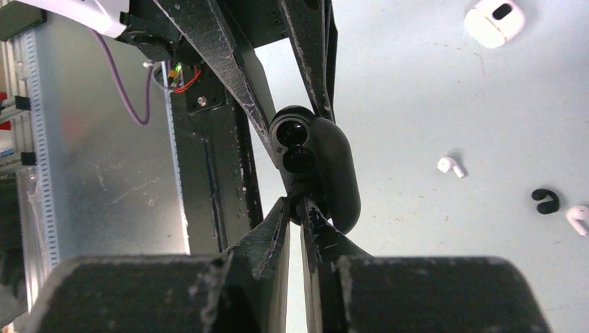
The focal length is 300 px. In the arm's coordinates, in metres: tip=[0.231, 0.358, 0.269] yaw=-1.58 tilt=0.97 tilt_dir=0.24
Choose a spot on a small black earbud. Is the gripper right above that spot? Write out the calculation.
Small black earbud: at (549, 207)
Spot straight below the gripper: (364, 188)
Offset right in the image ≈ 0.193 m
Offset up in the image ≈ -0.018 m
Image right, in the arm's axes = (cos(yaw), sin(yaw)) = (cos(-1.58), sin(-1.58)) = (-0.009, -1.000)
Image up, in the arm's axes = (-sin(yaw), cos(yaw)) = (1.000, -0.009)
Move = offset right · image right + offset up · image up = 0.193 · (-0.009, -1.000) + (-0.018) · (1.000, -0.009) = (-0.020, -0.193) m
New position = tip + move = (0.231, 0.358) + (-0.020, -0.193) = (0.211, 0.165) m
Length of the move = √((-0.020)² + (-0.193)²) = 0.194 m
Lined up (within 0.02 m)? 0.194 ≥ 0.02, so no
